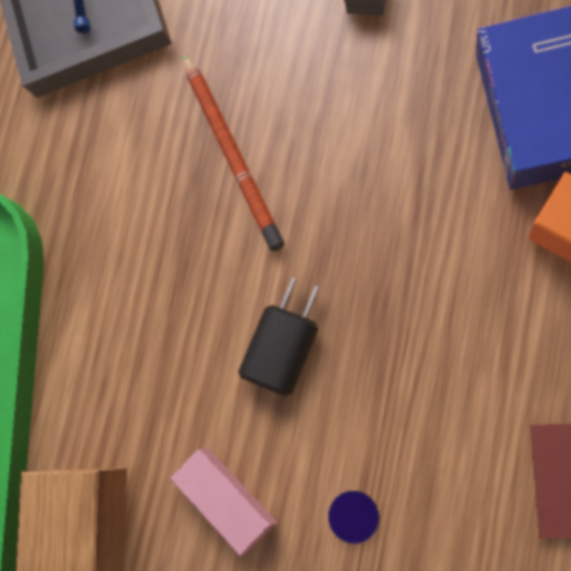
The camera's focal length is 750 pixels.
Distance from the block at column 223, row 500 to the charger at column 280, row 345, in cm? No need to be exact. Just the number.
8
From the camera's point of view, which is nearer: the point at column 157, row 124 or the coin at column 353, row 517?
coin at column 353, row 517
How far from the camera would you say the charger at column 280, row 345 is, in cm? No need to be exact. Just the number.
37
